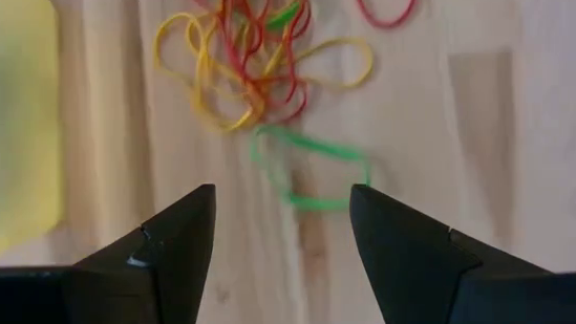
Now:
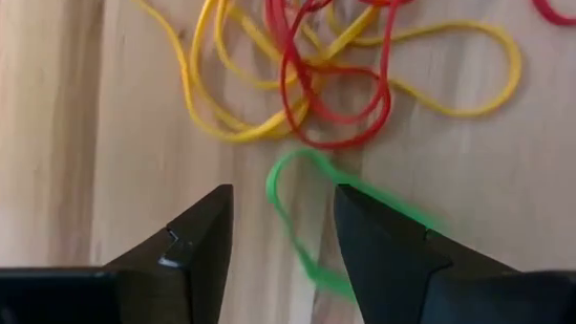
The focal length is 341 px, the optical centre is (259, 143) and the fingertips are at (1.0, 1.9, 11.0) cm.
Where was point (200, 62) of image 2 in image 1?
[202, 95]
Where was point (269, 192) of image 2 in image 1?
[253, 156]
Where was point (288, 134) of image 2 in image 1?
[256, 121]
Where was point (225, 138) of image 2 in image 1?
[223, 132]
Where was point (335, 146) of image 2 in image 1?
[284, 120]
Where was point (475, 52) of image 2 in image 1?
[346, 54]
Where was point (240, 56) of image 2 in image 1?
[222, 85]
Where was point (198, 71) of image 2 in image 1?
[202, 101]
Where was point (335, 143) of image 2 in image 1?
[284, 118]
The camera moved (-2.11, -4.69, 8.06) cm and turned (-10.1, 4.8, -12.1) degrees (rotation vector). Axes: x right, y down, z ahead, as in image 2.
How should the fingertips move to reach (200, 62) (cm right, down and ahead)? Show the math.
In image 1: (202, 95)
Lens distortion: small
With the camera's turn undone = (202, 95) rotated by (10.1, -4.8, 12.1) degrees = (188, 16)
Shift in y = 16 - 62 = -46 px
Pixels from centre = 16 - 143 = -127 px
Depth = (focal length × move down - pixels from centre × move ahead) / shift = (341 × (-4.69) - (-127) × 8.06) / (-46) = (-1599.29 - (-1023.62)) / (-46) = -575.67 / (-46) = 12.5 cm
Right of the camera = (x - centre x) × depth / focal length = (200 - 259) × 12.5 / 341 = -2.2 cm
Down from the camera = (y - centre y) × depth / focal length = (62 - 143) × 12.5 / 341 = -3.0 cm
Offset = (right, down, depth) - fingertips = (-2.2, -3.0, 12.5) - (1.0, 1.9, 11.0) = (-3.2, -4.9, 1.5) cm
Is that point where the fingertips would close? no
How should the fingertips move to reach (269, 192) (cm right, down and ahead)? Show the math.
In image 1: (253, 156)
Lens distortion: small
With the camera's turn undone = (253, 156) rotated by (10.1, -4.8, 12.1) degrees = (228, 91)
Shift in y = 91 - 192 = -101 px
Pixels from centre = 91 - 143 = -52 px
Depth = (focal length × move down - pixels from centre × move ahead) / shift = (341 × (-4.69) - (-52) × 8.06) / (-101) = (-1599.29 - (-419.12)) / (-101) = -1180.17 / (-101) = 11.7 cm
Right of the camera = (x - centre x) × depth / focal length = (269 - 259) × 11.7 / 341 = 0.3 cm
Down from the camera = (y - centre y) × depth / focal length = (192 - 143) × 11.7 / 341 = 1.7 cm
Offset = (right, down, depth) - fingertips = (0.3, 1.7, 11.7) - (1.0, 1.9, 11.0) = (-0.7, -0.2, 0.7) cm
Is that point where the fingertips would close? maybe
